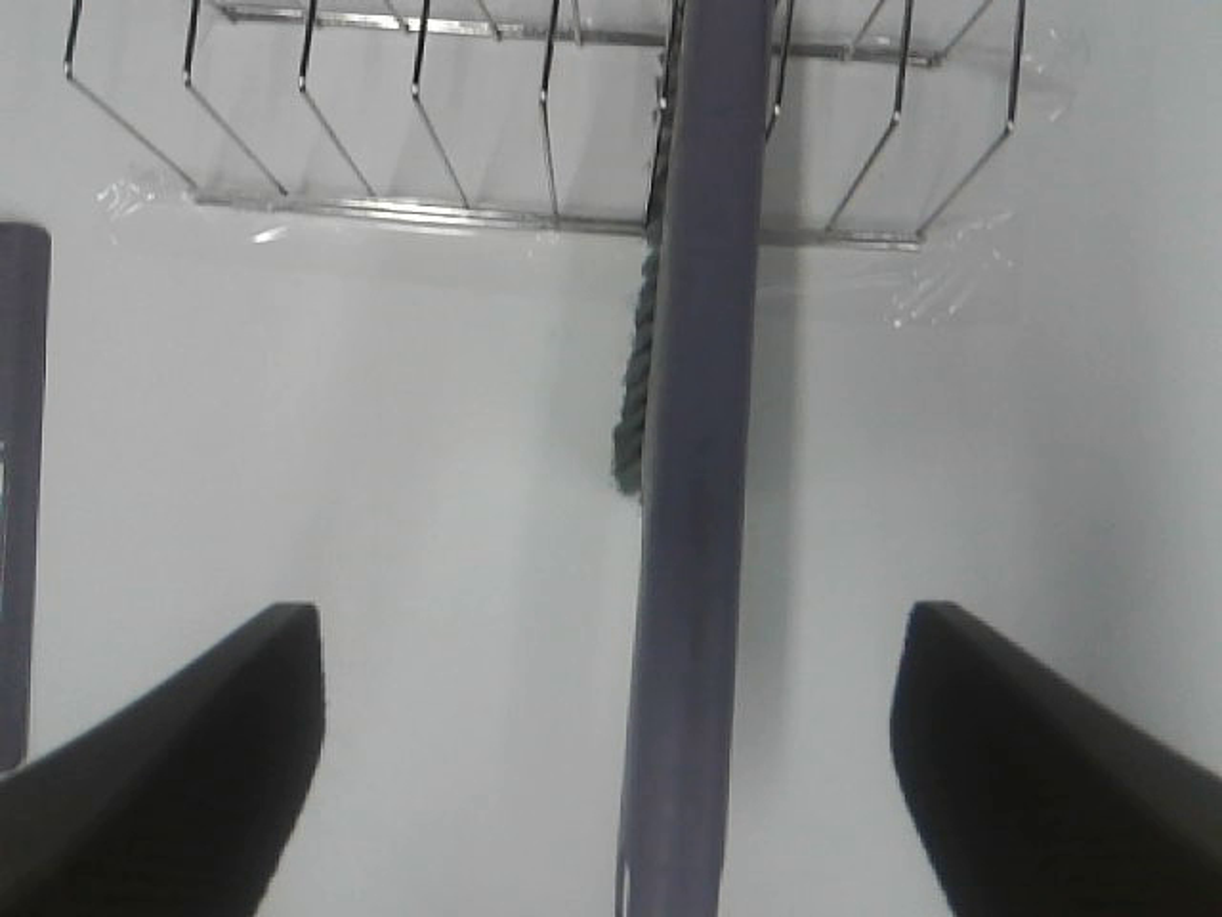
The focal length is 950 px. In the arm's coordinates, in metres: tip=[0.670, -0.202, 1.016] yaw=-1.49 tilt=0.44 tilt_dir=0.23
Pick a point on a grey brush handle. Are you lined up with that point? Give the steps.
Grey brush handle: at (680, 715)
Where the gripper would land: (633, 574)
Offset right in the picture ≈ 0.013 m
Offset up in the picture ≈ -0.035 m
Picture right, in the arm's axes = (cos(yaw), sin(yaw)) = (cos(-1.49), sin(-1.49)) = (0.081, -0.997)
Picture up, in the arm's axes = (-sin(yaw), cos(yaw)) = (0.997, 0.081)
Move = offset right * picture right + offset up * picture up = 0.013 * (0.081, -0.997) + (-0.035) * (0.997, 0.081) = (-0.034, -0.016) m
Target = tip + move = (0.670, -0.202) + (-0.034, -0.016) = (0.636, -0.218) m
Distance to move = sqrt((-0.034)^2 + (-0.016)^2) = 0.038 m
Lined up (within 0.02 m)? 0.038 >= 0.02, so no
